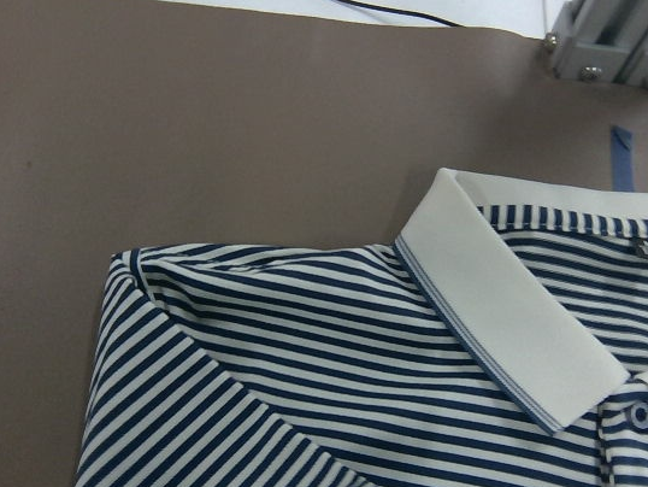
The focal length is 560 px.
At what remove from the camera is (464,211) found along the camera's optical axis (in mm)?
235

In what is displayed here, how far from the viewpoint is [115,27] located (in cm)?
30.8

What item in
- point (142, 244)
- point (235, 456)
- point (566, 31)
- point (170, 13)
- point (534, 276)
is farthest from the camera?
point (170, 13)

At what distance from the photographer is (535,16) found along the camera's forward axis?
0.478 metres

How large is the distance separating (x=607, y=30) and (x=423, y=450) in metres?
0.210

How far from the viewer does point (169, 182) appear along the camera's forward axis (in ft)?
0.858

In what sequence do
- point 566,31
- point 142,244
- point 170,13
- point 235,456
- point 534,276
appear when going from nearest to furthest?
point 235,456 < point 534,276 < point 142,244 < point 566,31 < point 170,13

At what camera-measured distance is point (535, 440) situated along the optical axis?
206 mm

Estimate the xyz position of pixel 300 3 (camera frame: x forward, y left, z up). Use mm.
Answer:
(479, 20, 202)

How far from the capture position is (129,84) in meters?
0.289

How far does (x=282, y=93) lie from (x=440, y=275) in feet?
0.417

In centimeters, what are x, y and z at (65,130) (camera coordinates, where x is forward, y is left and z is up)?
(27.5, 12.4, 5.4)

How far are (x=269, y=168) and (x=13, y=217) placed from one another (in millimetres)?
114

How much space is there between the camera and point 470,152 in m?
0.273

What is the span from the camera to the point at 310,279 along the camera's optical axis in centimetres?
22.1

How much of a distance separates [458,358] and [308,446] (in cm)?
7.1

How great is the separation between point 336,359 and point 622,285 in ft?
0.422

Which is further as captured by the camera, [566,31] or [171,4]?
[171,4]

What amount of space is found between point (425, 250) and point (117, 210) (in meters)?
0.138

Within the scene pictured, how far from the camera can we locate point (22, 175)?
0.262 meters

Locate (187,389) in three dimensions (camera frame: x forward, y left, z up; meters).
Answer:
(0.197, 0.048, -0.051)

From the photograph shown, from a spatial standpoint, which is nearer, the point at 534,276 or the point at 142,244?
the point at 534,276
